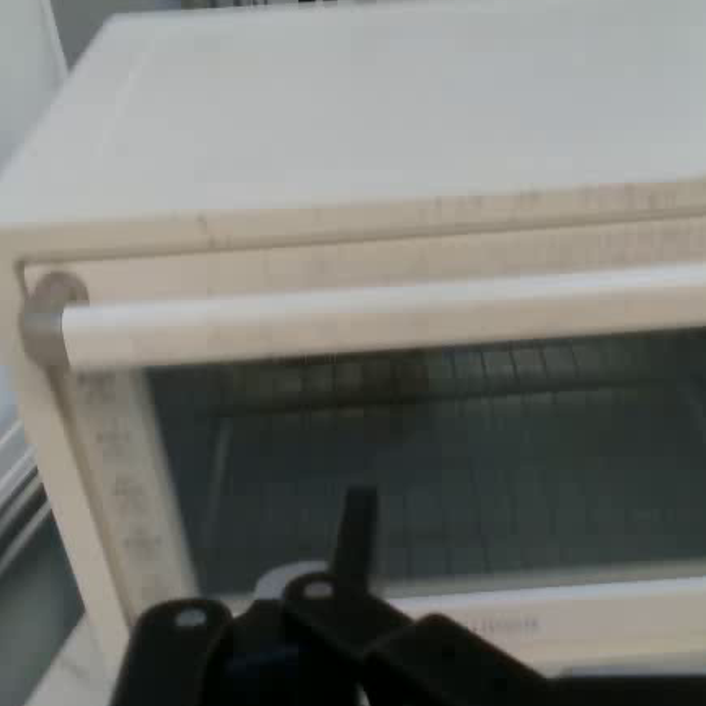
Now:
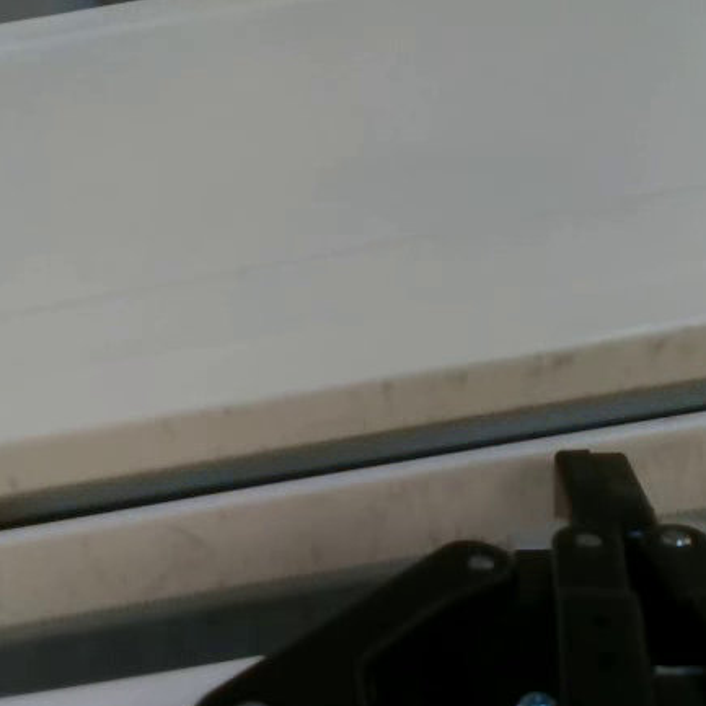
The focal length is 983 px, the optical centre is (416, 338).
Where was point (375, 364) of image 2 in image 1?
[432, 190]
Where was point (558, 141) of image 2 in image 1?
[544, 103]
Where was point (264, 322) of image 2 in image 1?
[368, 172]
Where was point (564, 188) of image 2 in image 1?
[545, 124]
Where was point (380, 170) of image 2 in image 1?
[435, 111]
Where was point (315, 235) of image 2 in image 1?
[396, 138]
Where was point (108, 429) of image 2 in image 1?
[285, 210]
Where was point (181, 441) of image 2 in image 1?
[323, 222]
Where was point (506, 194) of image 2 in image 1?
[510, 125]
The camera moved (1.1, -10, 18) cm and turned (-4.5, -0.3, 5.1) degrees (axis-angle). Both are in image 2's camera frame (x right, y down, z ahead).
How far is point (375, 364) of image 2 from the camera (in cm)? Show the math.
Same point in image 1: (432, 190)
Lens distortion: small
With the camera's turn undone = (432, 190) rotated by (4.5, 0.3, -5.1) degrees = (421, 109)
Shift in y = 109 - 364 = -255 px
Pixels from centre = 109 - 338 = -229 px
Depth = (focal length · move down - pixels from centre · move ahead) / shift = (983 · (-10) - (-229) · 18) / (-255) = (-9830 - (-4122)) / (-255) = -5708 / (-255) = 22.4 cm
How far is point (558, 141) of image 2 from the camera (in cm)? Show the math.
Same point in image 1: (544, 103)
Lens distortion: small
With the camera's turn undone = (544, 103) rotated by (4.5, 0.3, -5.1) degrees = (527, 9)
Shift in y = 9 - 141 = -132 px
Pixels from centre = 9 - 338 = -329 px
Depth = (focal length · move down - pixels from centre · move ahead) / shift = (983 · (-10) - (-329) · 18) / (-132) = (-9830 - (-5922)) / (-132) = -3908 / (-132) = 29.6 cm
